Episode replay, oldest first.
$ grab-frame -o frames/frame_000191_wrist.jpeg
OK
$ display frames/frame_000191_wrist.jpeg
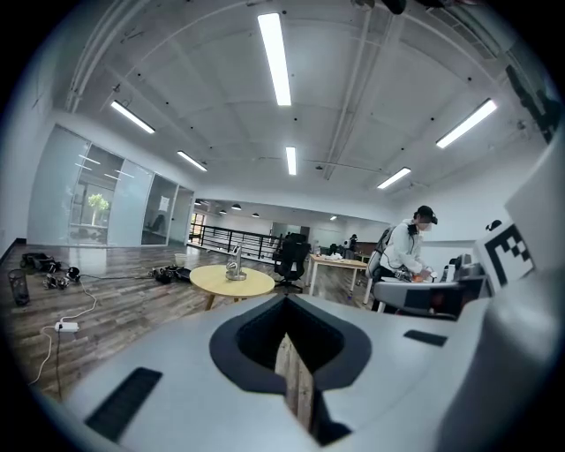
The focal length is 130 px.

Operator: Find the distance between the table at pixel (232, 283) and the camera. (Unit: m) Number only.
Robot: 0.80
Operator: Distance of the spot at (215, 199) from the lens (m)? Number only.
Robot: 5.04
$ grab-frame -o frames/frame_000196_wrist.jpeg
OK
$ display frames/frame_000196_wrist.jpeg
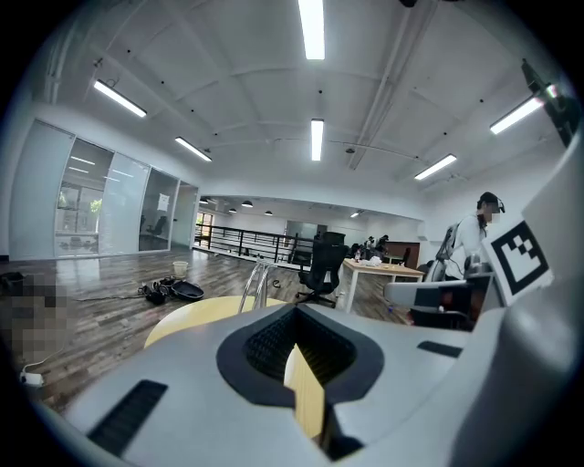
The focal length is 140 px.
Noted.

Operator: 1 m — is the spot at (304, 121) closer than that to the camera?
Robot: no
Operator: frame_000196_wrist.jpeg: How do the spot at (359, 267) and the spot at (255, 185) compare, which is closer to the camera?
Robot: spot at (359, 267)
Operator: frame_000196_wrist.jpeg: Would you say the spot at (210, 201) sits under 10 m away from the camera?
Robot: yes
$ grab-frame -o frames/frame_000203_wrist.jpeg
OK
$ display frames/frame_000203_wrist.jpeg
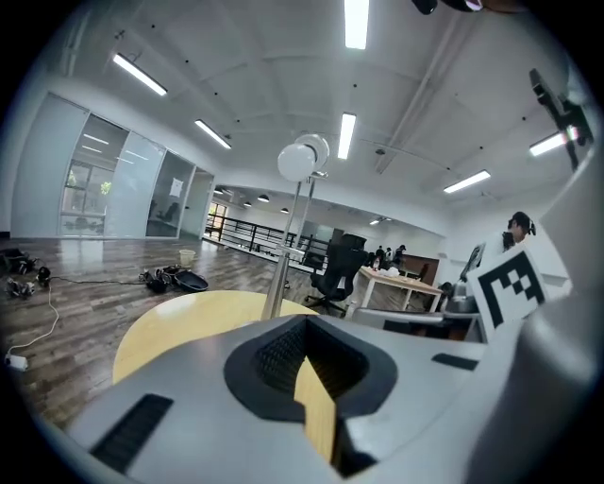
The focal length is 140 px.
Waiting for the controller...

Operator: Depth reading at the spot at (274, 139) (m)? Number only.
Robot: 3.70
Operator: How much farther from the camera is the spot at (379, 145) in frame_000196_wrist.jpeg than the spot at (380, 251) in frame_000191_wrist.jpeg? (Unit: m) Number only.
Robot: 1.20
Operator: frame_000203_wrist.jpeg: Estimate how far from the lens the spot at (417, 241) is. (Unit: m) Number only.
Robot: 4.68
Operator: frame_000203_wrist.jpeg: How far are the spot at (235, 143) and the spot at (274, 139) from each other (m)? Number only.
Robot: 1.55
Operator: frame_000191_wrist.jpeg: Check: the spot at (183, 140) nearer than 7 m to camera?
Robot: yes
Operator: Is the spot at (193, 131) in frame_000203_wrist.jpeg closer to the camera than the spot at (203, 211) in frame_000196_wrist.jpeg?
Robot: yes
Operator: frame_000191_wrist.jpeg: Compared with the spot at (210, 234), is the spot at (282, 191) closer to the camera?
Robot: yes
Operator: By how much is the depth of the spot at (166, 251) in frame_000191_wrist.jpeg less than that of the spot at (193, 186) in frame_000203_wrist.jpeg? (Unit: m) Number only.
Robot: 0.94
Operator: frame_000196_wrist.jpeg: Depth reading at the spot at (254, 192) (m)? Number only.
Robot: 4.28
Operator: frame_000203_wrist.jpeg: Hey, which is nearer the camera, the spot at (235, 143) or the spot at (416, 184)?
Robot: spot at (416, 184)
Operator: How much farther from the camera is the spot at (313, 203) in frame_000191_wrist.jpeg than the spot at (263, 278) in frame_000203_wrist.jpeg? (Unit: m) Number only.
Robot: 1.83
